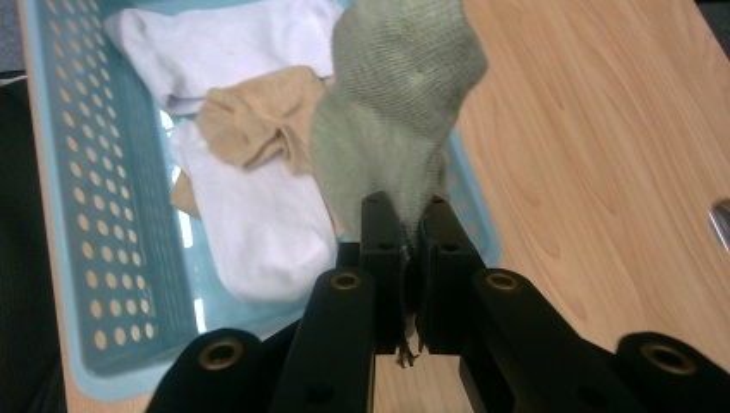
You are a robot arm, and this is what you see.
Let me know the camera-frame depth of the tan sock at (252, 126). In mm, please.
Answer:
The camera is 260 mm from the tan sock at (252, 126).
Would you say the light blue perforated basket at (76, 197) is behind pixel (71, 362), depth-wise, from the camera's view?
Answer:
yep
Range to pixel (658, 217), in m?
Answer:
Estimated at 0.310 m.
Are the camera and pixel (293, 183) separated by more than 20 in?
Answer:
nope
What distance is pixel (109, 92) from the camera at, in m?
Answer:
The camera is 0.260 m from pixel (109, 92).
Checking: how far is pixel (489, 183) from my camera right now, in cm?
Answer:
Estimated at 29.9 cm.
